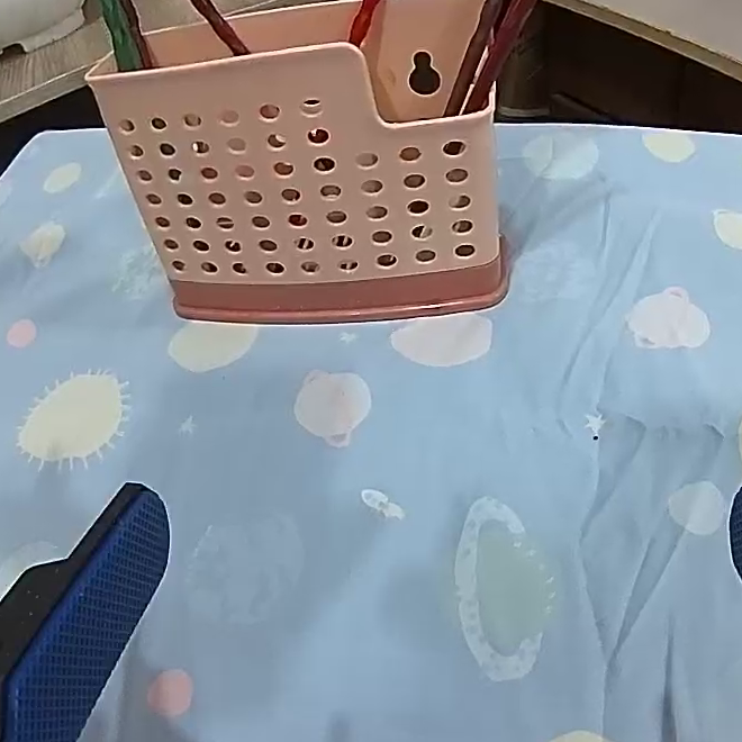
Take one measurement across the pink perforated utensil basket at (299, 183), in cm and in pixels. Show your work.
Physical size: about 16.0 cm
Edges: (283, 9), (310, 321)
Size in pixels = sqrt((310 - 283)^2 + (321 - 9)^2) = 313 px
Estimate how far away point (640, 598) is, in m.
0.230
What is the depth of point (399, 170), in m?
0.304
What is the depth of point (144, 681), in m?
0.215
